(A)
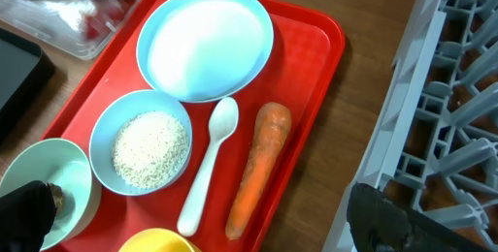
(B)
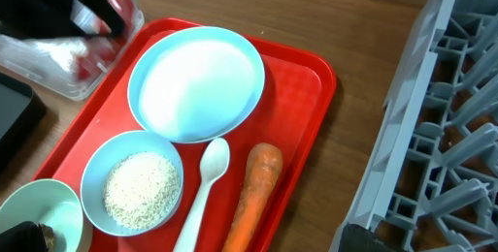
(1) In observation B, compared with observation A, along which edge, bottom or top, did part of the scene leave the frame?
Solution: bottom
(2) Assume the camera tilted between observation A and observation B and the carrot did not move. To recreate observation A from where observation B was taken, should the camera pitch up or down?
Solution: down
